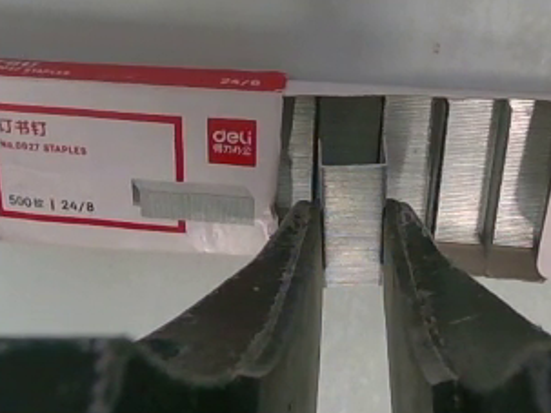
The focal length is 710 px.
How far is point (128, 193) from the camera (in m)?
0.15
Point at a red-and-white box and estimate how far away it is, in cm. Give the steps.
Position in the image: (135, 157)
Opposite edges: (108, 247), (119, 65)
Size in pixels = sqrt((119 - 108)^2 + (247 - 65)^2) = 182 px
True size ≈ 4.0 cm
Distance from the camera = focal length * true size / size in pixels = 710 * 4.0 / 182 = 15.6 cm
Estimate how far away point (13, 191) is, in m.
0.15
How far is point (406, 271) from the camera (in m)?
0.10
